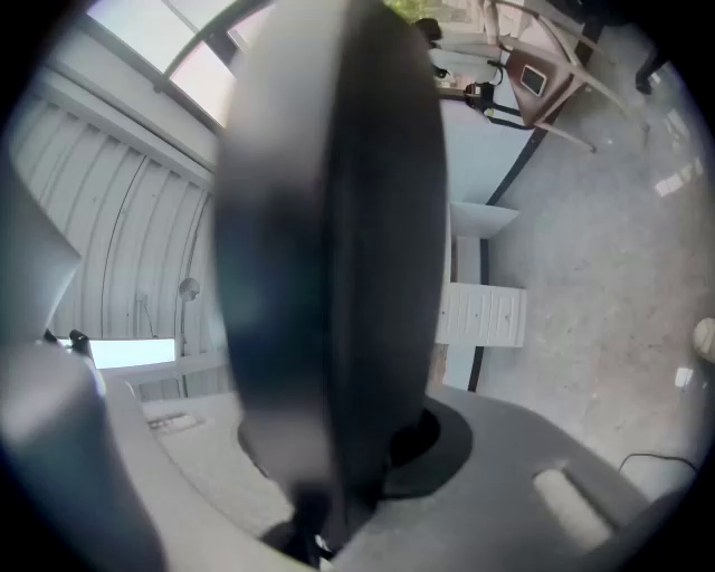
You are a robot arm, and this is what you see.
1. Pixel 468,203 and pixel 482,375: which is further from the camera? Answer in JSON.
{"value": "pixel 482,375"}
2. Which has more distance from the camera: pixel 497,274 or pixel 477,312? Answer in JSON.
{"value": "pixel 497,274"}
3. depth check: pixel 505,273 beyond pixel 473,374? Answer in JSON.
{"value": false}
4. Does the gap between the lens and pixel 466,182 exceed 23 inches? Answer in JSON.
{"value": true}
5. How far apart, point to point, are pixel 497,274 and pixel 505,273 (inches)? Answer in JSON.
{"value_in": 5.2}
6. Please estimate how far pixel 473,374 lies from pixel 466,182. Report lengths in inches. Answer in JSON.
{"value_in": 70.5}
